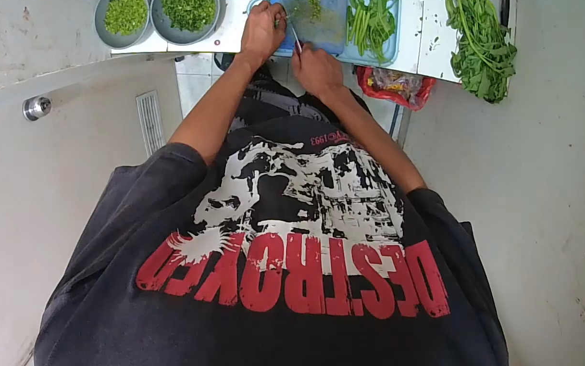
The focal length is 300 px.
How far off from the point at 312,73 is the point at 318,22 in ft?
0.468

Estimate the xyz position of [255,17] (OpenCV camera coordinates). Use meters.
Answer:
(-0.061, -0.307, 0.485)

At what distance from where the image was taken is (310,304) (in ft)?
0.692

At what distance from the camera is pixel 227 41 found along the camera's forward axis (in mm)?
612

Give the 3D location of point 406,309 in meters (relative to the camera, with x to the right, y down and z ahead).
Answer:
(0.097, 0.105, 0.217)

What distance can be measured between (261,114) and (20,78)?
1.608 feet

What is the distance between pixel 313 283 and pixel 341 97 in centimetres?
37.7

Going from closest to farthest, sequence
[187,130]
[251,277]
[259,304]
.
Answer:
[259,304], [251,277], [187,130]

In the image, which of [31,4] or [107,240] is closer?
[107,240]

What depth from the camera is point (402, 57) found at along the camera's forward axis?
60.9 centimetres

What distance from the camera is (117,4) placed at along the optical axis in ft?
1.691

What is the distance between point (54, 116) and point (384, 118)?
147.6 cm

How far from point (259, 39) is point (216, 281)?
0.442 meters

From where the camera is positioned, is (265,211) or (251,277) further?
(265,211)

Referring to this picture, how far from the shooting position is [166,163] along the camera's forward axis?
33.8 cm

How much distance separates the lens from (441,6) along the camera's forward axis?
1.817 ft

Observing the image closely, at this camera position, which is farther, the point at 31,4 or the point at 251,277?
the point at 31,4

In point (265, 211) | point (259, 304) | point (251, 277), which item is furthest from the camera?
point (265, 211)

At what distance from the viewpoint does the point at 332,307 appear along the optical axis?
0.689 ft

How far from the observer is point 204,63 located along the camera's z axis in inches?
54.05

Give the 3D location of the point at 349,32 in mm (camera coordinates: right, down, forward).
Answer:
(134, -325, 584)

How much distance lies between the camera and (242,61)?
490 millimetres

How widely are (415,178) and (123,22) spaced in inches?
27.98
